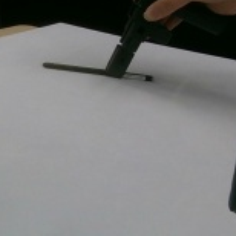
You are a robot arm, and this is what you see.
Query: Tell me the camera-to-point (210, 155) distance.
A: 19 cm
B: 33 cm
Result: B
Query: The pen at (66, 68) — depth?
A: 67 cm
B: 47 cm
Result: B
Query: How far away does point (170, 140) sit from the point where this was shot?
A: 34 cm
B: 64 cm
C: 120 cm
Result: A
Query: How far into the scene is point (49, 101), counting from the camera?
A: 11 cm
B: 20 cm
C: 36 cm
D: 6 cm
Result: C
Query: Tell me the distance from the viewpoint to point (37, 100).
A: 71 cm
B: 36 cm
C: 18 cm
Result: B
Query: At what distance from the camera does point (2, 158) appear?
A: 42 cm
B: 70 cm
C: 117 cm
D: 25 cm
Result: D
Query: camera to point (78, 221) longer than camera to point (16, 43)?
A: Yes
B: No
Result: B
